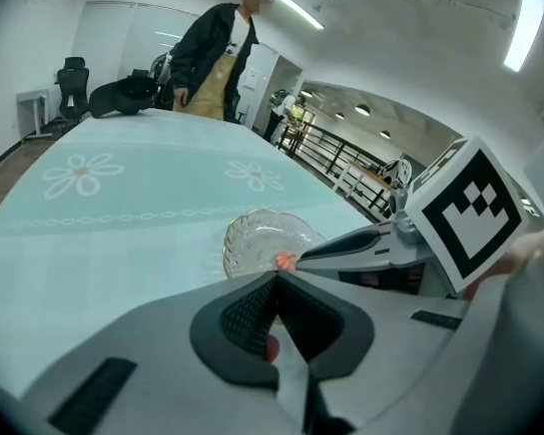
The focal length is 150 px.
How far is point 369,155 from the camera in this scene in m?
2.510

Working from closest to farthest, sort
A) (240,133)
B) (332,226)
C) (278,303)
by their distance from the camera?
(278,303)
(332,226)
(240,133)

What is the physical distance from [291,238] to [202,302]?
17.2cm

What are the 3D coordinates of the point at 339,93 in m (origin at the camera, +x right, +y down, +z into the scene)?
(1.815, -3.266, 3.065)

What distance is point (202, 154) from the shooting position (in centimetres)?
34.5

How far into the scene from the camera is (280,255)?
0.649ft

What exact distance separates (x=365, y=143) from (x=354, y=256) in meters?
4.380

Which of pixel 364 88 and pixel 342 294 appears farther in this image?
pixel 364 88

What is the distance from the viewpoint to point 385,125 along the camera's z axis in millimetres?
2751

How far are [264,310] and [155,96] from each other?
0.746 metres

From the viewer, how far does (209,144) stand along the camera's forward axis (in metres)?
0.410

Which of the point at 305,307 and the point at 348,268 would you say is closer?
the point at 305,307

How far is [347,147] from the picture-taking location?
2.936 m

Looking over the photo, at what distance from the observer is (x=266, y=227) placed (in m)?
0.221

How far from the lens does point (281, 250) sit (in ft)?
0.678

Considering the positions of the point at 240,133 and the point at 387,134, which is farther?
the point at 387,134

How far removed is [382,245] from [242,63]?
4.030ft

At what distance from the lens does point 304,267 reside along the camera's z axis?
0.150 m

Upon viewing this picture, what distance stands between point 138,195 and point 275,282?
22.4cm

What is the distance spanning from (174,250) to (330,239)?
0.256 m

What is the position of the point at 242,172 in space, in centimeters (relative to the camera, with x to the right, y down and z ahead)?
(-7.1, -10.8, 35.2)

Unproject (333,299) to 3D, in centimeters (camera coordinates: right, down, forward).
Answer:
(3.1, 4.3, 7.2)

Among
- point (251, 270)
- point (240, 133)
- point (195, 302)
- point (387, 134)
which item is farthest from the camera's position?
point (387, 134)
